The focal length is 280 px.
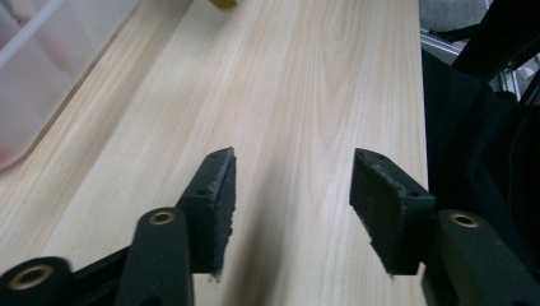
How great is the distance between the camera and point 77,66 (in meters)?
0.14

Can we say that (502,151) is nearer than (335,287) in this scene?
No

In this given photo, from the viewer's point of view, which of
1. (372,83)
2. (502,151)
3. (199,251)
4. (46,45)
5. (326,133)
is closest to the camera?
(199,251)

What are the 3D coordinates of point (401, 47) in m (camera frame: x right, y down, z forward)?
(0.106, -0.085, 0.222)

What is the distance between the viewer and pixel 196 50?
184 mm

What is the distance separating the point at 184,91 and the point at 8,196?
0.10 meters

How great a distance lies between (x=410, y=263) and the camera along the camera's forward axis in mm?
75

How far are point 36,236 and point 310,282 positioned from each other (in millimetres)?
128

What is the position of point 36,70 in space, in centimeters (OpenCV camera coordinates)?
(-9.9, -3.5, 11.7)

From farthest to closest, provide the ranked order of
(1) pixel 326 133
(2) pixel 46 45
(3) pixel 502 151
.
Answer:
1. (3) pixel 502 151
2. (1) pixel 326 133
3. (2) pixel 46 45

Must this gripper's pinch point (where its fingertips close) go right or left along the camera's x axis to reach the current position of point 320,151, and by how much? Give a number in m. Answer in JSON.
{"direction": "right", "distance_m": 0.021}

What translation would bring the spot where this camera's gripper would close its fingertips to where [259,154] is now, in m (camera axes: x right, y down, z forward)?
(-0.016, -0.007, 0.047)

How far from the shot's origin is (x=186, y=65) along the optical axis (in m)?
0.18

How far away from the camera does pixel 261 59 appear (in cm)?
19.1

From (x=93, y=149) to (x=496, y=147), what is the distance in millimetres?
315

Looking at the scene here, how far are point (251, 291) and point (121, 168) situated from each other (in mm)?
90

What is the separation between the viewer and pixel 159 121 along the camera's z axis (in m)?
0.16

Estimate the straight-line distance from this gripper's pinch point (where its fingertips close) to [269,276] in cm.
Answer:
5.7

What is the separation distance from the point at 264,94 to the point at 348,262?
0.360 feet

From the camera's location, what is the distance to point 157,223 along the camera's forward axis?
2.60 inches

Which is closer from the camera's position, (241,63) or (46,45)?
(46,45)

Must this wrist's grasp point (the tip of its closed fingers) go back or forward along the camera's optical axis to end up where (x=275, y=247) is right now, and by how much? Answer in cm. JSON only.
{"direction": "forward", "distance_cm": 2.7}

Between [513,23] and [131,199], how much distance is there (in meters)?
0.45

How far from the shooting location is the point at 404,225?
0.236ft

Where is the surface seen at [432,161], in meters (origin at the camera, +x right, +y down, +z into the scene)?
(0.151, 0.007, 0.256)

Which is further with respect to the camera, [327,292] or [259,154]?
[259,154]

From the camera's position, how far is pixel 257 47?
19.4 cm
